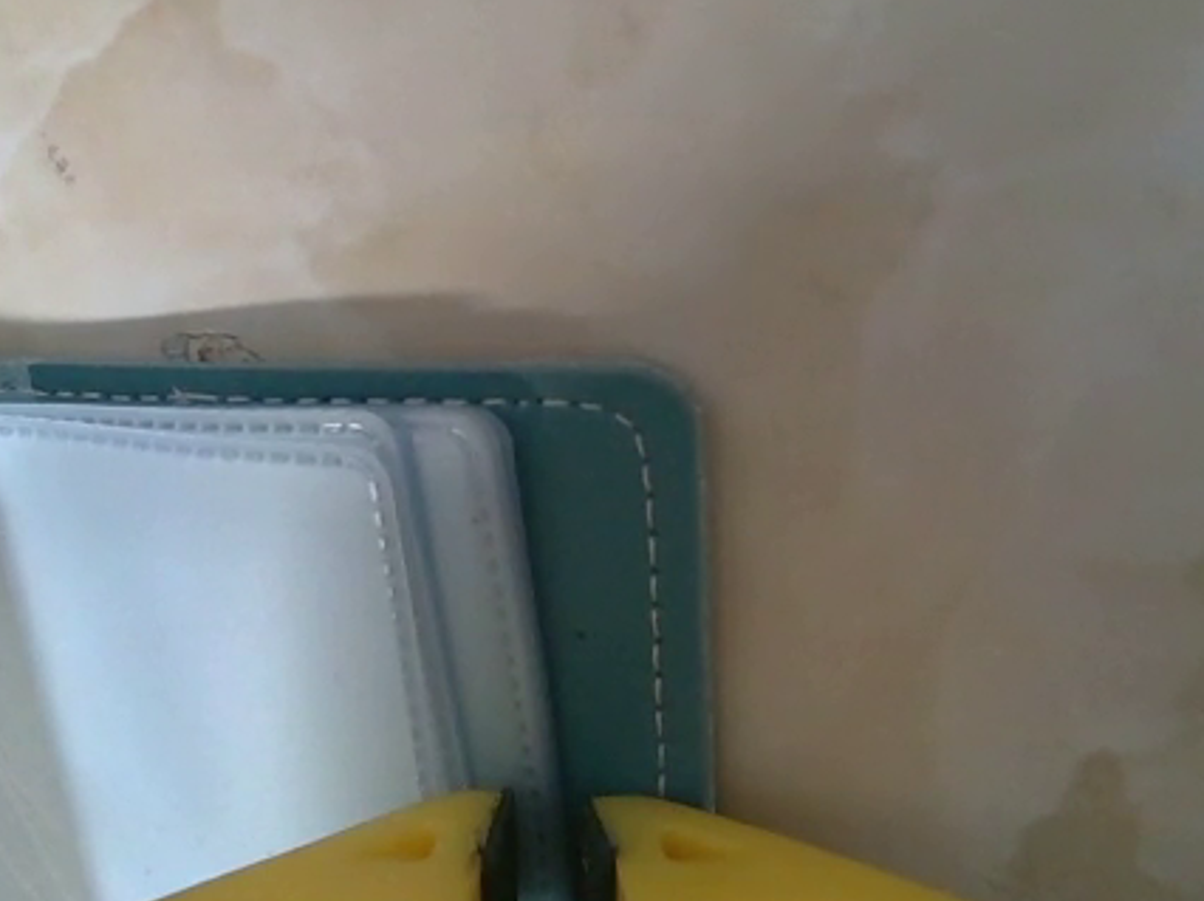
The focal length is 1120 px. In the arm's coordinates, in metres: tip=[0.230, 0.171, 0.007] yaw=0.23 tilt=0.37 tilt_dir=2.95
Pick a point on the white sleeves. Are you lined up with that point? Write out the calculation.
White sleeves: pixel (154, 634)
Going straight down, the gripper lands at: (556, 838)
Gap right in the picture: about -0.035 m
Gap up in the picture: about 0.015 m
Picture right, in the arm's axes = (cos(yaw), sin(yaw)) = (cos(0.23), sin(0.23)) = (0.974, 0.228)
Picture up, in the arm's axes = (-sin(yaw), cos(yaw)) = (-0.228, 0.974)
Move = gap right * picture right + gap up * picture up = -0.035 * (0.974, 0.228) + 0.015 * (-0.228, 0.974) = (-0.038, 0.007) m
New position = tip + move = (0.230, 0.171) + (-0.038, 0.007) = (0.192, 0.178) m
Distance to move = sqrt((-0.038)^2 + 0.007^2) = 0.039 m
Lined up (within 0.02 m)? 0.039 >= 0.02, so no
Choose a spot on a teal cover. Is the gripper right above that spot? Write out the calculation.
Teal cover: pixel (620, 549)
Going straight down, the gripper lands at: (556, 838)
Gap right in the picture: about 0.005 m
Gap up in the picture: about 0.027 m
Picture right, in the arm's axes = (cos(yaw), sin(yaw)) = (cos(0.23), sin(0.23)) = (0.974, 0.228)
Picture up, in the arm's axes = (-sin(yaw), cos(yaw)) = (-0.228, 0.974)
Move = gap right * picture right + gap up * picture up = 0.005 * (0.974, 0.228) + 0.027 * (-0.228, 0.974) = (-0.001, 0.027) m
New position = tip + move = (0.230, 0.171) + (-0.001, 0.027) = (0.229, 0.198) m
Distance to move = sqrt((-0.001)^2 + 0.027^2) = 0.027 m
Lined up (within 0.02 m)? 0.027 >= 0.02, so no
